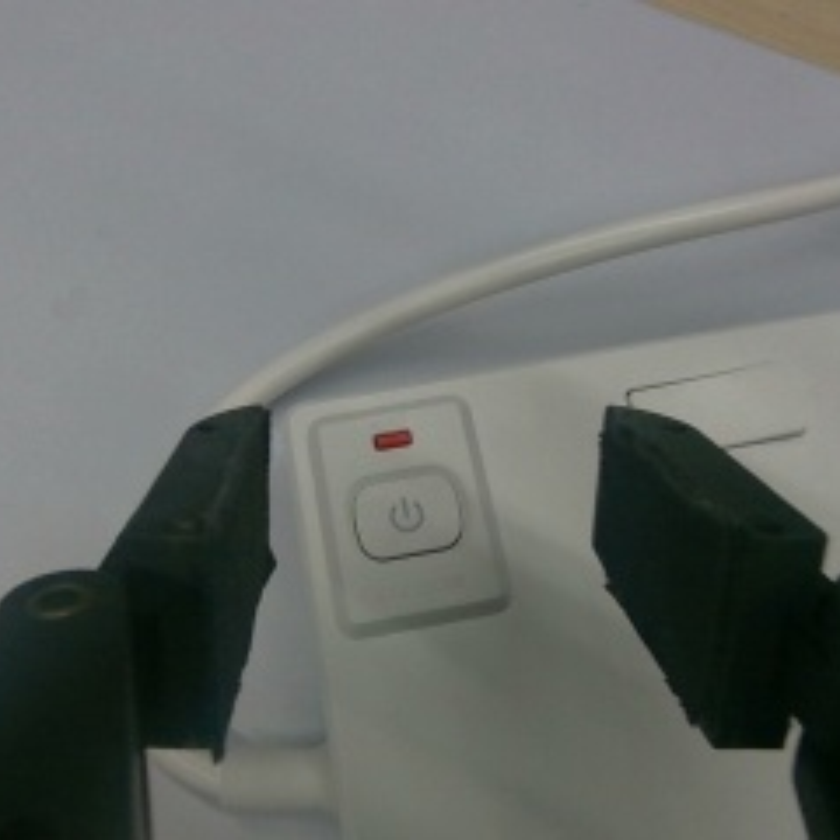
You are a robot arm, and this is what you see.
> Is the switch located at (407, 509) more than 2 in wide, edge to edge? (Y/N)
N.
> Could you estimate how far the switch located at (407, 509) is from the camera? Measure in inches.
5.1 in.
